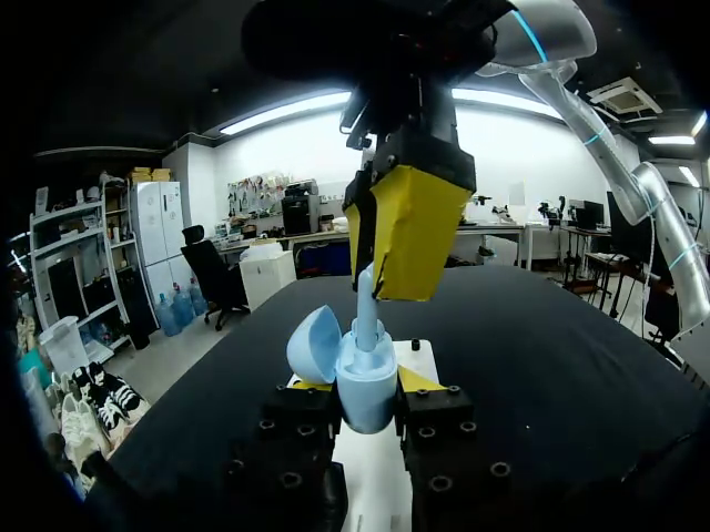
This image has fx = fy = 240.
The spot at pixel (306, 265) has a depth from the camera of 2.8 metres.
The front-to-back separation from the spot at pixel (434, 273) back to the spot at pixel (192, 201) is 2.5 metres.
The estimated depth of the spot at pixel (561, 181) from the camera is 2.4 metres.
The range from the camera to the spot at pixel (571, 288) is 2.0 metres.
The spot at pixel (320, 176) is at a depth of 2.9 metres.
